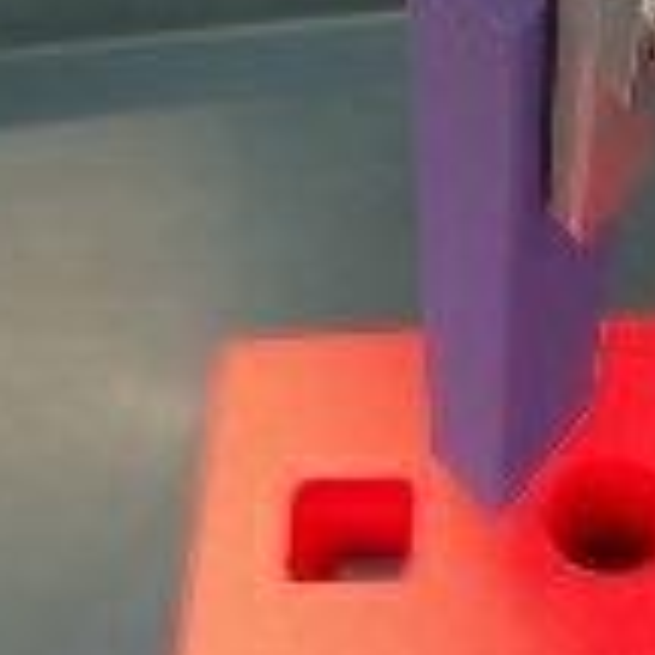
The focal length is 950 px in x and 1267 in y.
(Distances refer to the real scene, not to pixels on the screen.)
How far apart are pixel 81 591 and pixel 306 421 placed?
0.341ft

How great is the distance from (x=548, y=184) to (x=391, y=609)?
0.14 metres

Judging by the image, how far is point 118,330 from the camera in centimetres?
38.5

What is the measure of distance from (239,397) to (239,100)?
0.491ft

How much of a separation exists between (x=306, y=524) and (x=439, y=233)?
146 mm

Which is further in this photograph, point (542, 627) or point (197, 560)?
point (197, 560)

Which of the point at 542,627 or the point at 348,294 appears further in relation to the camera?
the point at 348,294

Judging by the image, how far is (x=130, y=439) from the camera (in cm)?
36.3

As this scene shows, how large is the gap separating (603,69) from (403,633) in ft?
0.54

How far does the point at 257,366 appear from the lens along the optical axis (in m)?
0.30

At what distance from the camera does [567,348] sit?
0.18 m

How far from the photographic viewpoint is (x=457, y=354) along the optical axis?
0.572ft

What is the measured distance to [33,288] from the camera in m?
0.40

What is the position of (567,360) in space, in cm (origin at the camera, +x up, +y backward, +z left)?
(-0.5, -18.1, -4.7)

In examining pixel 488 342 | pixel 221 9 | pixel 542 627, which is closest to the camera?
pixel 488 342

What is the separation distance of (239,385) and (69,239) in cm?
13.8

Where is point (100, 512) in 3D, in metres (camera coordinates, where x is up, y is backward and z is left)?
(-0.049, -0.354, 0.079)

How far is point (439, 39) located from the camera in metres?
0.13

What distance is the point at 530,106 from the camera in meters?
0.13

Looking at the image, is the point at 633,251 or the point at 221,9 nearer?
the point at 633,251

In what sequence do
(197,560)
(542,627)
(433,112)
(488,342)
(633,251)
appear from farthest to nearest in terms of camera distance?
(633,251), (197,560), (542,627), (488,342), (433,112)

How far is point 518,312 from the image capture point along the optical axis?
15.7 cm

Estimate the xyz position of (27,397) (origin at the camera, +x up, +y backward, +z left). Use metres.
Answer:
(-0.020, -0.382, 0.112)
